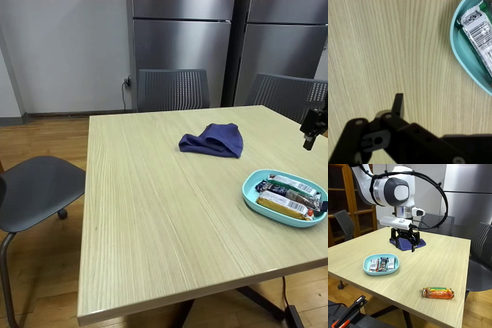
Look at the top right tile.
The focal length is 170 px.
The depth of the spot at pixel (x=465, y=78) is 27.1 centimetres.
From the lens, the spot at pixel (x=414, y=121) is about 30.8 centimetres away.
The spot at pixel (x=400, y=61) is at a depth of 26.3 centimetres.
The range from the camera to the spot at pixel (x=425, y=31) is 24.3 centimetres.
Behind the spot at pixel (x=423, y=131), at a greater camera distance, sits the spot at pixel (x=478, y=51), by 13.2 centimetres.
From the look of it, the spot at pixel (x=462, y=16) is 21.3 centimetres from the camera.
